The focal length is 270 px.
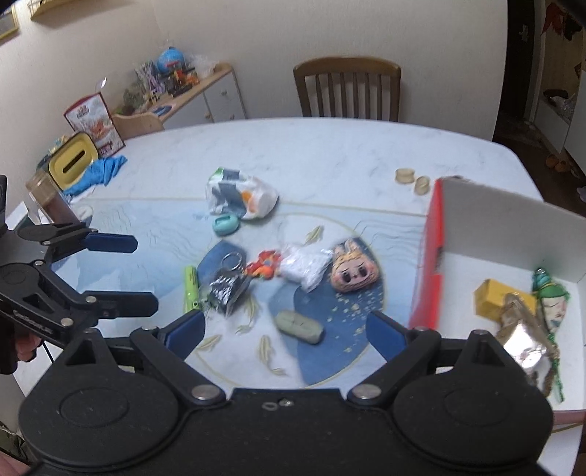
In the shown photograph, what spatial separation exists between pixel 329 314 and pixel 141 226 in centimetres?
37.2

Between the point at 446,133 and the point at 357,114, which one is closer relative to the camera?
the point at 446,133

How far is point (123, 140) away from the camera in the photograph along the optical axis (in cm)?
80.2

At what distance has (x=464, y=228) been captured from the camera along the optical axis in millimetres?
267

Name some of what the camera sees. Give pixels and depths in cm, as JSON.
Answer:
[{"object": "red box", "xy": [432, 256], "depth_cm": 20.3}, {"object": "table", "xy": [330, 147], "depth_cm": 49.6}]

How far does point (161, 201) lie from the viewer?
0.485 meters

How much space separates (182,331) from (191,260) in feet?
0.948

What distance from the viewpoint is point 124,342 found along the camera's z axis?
0.241 feet

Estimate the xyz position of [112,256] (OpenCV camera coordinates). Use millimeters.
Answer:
(-312, 12, 416)

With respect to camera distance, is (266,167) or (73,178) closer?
(266,167)

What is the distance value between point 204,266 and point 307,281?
0.148m

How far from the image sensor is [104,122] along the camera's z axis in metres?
0.654

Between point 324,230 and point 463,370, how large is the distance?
1.032 feet

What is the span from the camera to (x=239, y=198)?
0.384 meters

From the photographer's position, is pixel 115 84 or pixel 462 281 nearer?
pixel 462 281

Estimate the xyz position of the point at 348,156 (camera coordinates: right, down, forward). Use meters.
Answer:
(0.112, -0.169, 0.467)

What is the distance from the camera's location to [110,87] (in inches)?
29.16

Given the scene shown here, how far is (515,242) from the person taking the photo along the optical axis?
0.242 m
